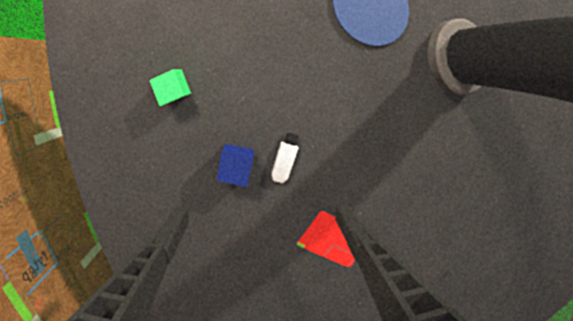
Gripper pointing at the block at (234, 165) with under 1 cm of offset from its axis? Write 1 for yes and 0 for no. 0
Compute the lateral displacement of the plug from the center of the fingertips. 2.6 cm right
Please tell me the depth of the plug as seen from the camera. 28.9 cm
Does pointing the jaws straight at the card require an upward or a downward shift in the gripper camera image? Down
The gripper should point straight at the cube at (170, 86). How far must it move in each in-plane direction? 8.6 cm left, then 7.3 cm up
